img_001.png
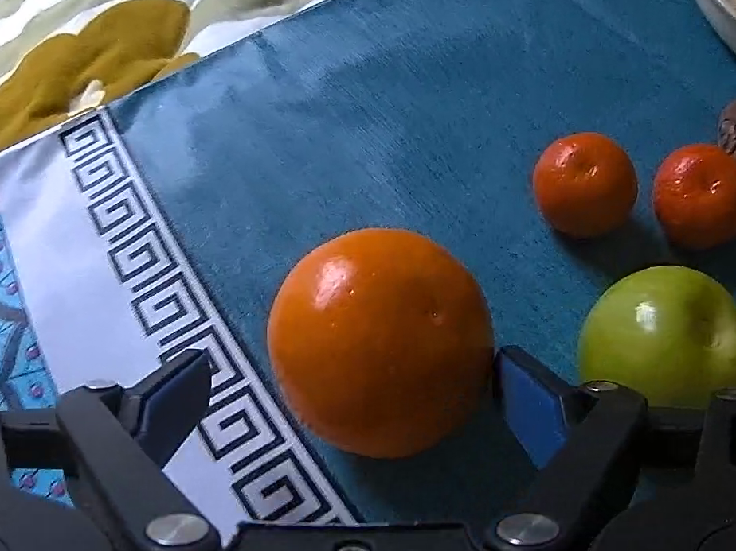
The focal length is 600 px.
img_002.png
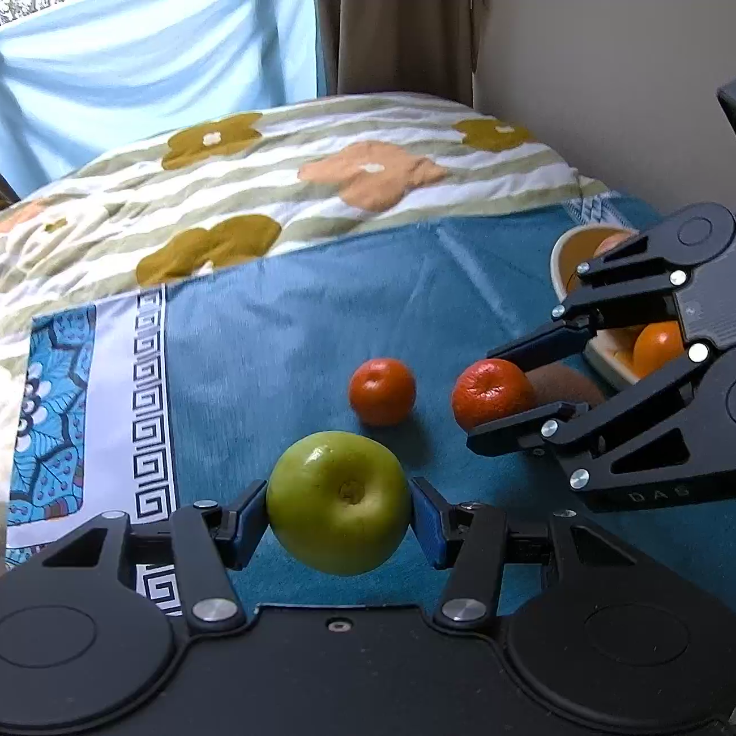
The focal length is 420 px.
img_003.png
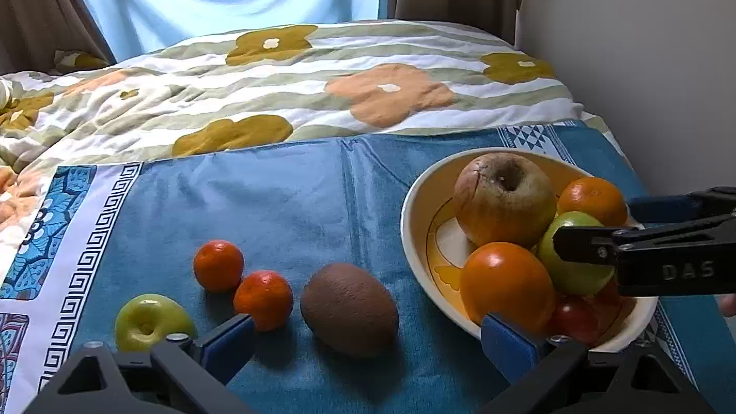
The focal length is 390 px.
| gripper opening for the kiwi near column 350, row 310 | 6.3 cm. |
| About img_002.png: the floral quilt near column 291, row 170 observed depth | 78.9 cm. |
